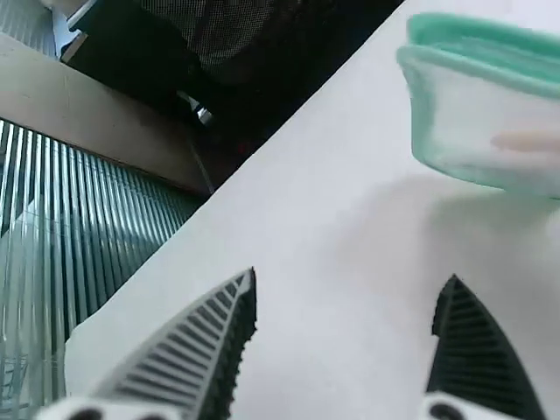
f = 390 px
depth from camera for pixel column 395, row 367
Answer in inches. The estimated depth of pixel column 395, row 367 from the camera is 13.4 inches.
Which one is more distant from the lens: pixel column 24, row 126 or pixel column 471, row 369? Looking at pixel column 24, row 126 and pixel column 471, row 369, the one further back is pixel column 24, row 126.
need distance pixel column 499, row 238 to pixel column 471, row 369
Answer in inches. Measured in 3D, the distance from pixel column 499, row 238 to pixel column 471, row 369 is 11.0 inches.
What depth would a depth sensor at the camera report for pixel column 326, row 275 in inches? In camera coordinates, pixel column 326, row 275 has a depth of 16.3 inches.
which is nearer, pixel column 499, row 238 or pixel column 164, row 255 Of pixel column 499, row 238 and pixel column 164, row 255, nearest the camera position is pixel column 499, row 238.
